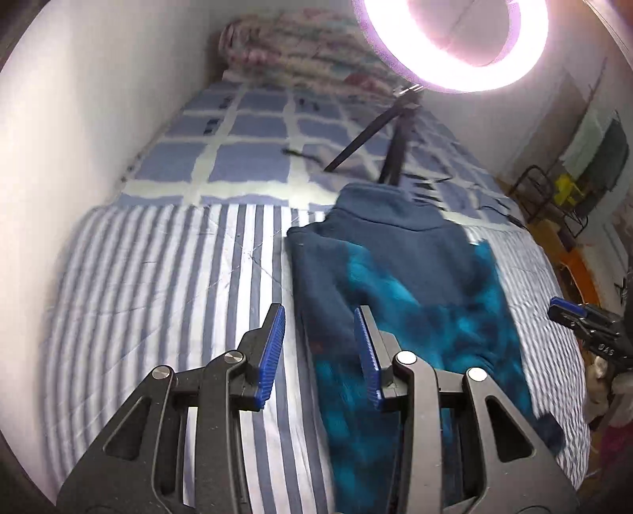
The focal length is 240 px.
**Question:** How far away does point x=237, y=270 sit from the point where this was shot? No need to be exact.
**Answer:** 25 cm.

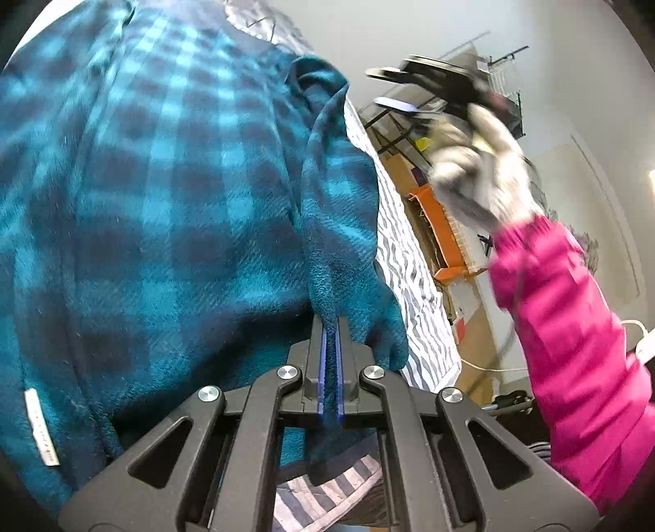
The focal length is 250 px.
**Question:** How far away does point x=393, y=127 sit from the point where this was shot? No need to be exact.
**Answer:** 214 cm.

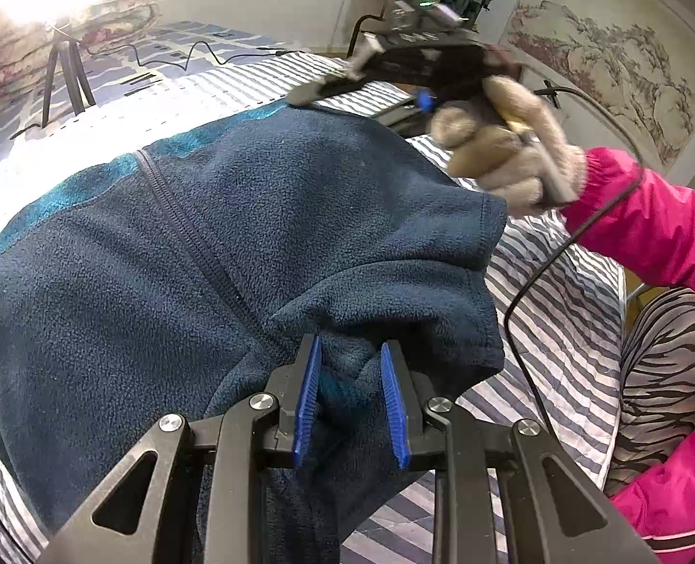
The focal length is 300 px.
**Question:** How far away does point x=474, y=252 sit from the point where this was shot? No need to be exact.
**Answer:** 13 cm.

